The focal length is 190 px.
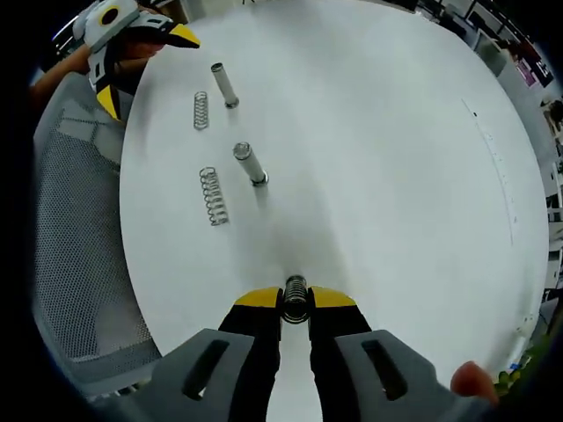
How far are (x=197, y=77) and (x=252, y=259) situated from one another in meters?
0.250

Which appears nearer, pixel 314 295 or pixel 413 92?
pixel 314 295

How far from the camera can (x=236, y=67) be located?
0.628 ft

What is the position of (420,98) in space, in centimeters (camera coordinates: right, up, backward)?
(18.4, 15.4, -17.9)

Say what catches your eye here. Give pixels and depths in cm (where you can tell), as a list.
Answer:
- held spring (296, 294): 11.1 cm
- grey mesh chair (80, 229)

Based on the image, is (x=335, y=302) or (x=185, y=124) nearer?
(x=335, y=302)

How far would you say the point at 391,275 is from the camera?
0.143m

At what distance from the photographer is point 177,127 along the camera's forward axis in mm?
176

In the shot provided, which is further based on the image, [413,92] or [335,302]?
[413,92]

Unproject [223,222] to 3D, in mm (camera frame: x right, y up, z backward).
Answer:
(-58, -13, -155)

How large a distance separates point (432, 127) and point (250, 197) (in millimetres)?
236

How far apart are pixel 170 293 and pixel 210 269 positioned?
58 mm

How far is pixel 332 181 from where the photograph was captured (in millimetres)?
159

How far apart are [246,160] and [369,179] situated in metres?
0.111

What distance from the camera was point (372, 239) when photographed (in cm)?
14.9

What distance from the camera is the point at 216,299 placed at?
143 mm

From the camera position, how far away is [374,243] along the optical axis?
149 mm

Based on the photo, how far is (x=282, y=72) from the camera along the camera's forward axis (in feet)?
0.609
